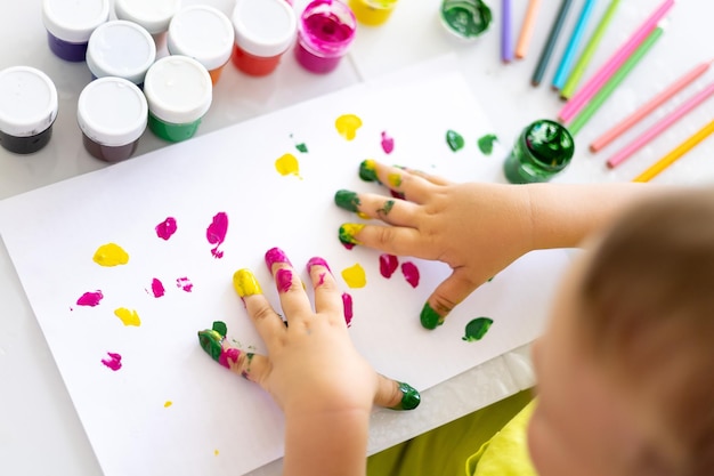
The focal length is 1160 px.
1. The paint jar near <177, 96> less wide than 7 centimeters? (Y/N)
Y
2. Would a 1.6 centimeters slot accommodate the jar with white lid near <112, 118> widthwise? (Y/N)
N
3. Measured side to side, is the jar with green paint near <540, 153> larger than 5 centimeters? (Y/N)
N
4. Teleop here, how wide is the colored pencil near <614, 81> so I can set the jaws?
0.7 centimeters
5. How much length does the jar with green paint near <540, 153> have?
4.7 centimeters
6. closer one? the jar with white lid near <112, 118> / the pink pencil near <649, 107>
the jar with white lid
